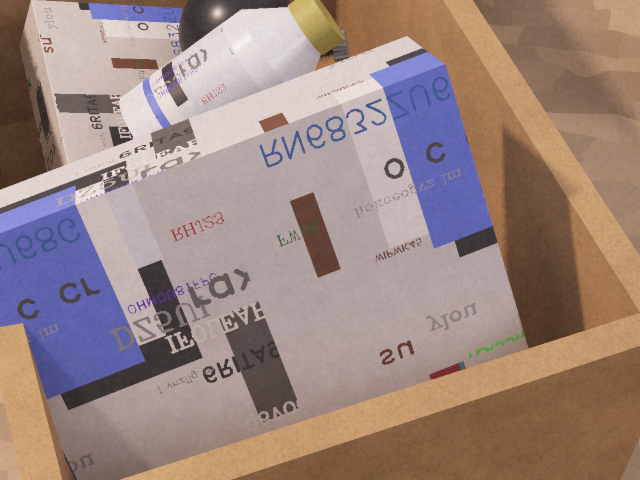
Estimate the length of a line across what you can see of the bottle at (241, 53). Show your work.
True span ≈ 11.4 cm
Opposite edges: (120, 99), (333, 19)
Span in pixels = √((333 − 120)² + (99 − 19)²) = 228 px
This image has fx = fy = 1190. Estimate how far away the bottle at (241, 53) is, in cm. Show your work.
Distance from the camera = focal length × true span ÷ span in pixels = 1190 × 11.4 ÷ 228 = 59.5 cm
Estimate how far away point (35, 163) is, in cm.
74.3
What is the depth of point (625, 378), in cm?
48.5
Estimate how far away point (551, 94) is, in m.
0.78
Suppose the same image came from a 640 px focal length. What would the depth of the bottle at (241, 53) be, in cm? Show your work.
Distance from the camera = focal length × true span ÷ span in pixels = 640 × 11.4 ÷ 228 = 32.0 cm
